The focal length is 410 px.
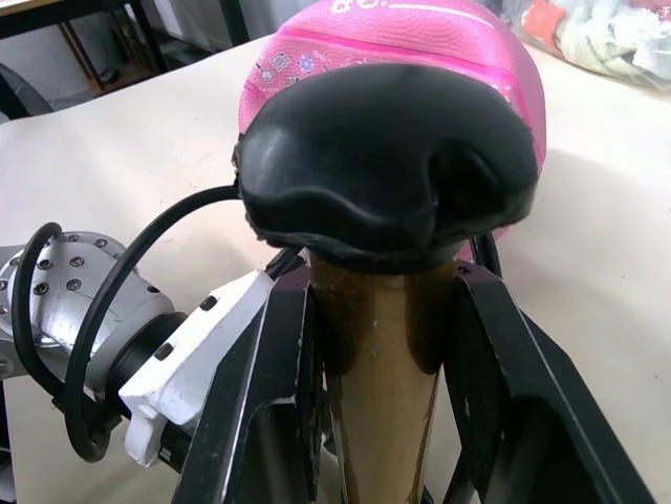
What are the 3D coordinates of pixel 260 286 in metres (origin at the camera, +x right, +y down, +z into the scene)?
(-0.026, 0.013, 0.147)

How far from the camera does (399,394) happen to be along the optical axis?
0.08m

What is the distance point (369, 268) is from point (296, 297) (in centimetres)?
1.8

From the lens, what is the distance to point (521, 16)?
53.9cm

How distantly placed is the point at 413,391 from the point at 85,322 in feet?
0.37

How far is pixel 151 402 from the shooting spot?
0.417 ft

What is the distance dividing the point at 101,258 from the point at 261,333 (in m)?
0.15

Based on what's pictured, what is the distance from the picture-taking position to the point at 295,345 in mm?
65

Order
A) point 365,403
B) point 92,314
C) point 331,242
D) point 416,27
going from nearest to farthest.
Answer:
point 331,242 → point 365,403 → point 92,314 → point 416,27

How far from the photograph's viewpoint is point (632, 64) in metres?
0.42

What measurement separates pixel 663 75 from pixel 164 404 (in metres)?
0.52

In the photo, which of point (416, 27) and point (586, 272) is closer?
point (416, 27)

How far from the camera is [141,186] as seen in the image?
391 millimetres

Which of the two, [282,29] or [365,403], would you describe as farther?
[282,29]

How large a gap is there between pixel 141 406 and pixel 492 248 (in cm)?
12.0

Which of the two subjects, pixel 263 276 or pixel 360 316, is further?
pixel 263 276

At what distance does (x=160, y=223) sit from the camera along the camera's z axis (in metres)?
0.14

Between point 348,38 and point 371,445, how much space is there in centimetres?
18.2

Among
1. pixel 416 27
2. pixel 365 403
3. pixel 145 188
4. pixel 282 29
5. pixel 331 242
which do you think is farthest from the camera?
pixel 145 188

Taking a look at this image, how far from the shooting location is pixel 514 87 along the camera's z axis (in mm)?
170

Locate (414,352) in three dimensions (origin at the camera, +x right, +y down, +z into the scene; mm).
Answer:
(15, 20, 78)

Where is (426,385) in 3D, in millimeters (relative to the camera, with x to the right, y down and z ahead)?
(20, 29, 87)

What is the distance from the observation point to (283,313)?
0.07m
